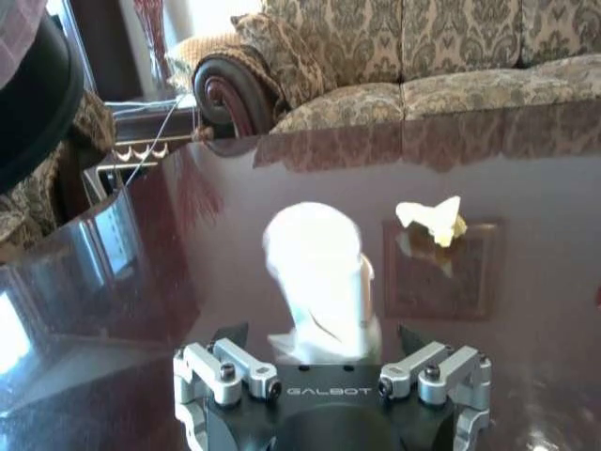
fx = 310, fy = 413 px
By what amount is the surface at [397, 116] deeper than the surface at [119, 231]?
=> About 636 millimeters further away.
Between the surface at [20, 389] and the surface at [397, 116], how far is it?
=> Estimated: 1114 millimeters.
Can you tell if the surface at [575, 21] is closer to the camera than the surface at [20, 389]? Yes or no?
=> no
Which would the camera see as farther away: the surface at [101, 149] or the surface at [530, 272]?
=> The surface at [101, 149].
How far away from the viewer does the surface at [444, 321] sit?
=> 253 millimeters from the camera.
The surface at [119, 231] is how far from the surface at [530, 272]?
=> Around 537 millimeters, point to point.
